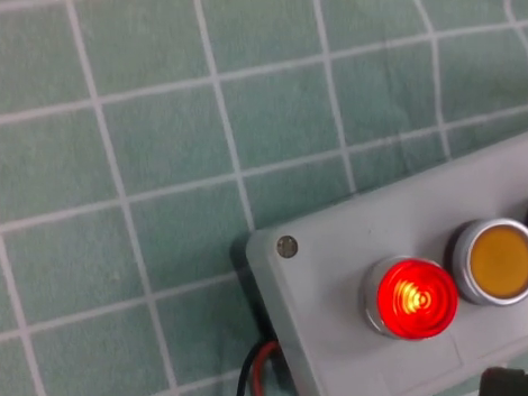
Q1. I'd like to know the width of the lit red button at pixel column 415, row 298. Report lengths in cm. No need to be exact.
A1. 3 centimetres

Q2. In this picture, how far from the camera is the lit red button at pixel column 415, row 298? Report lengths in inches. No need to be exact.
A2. 8 inches

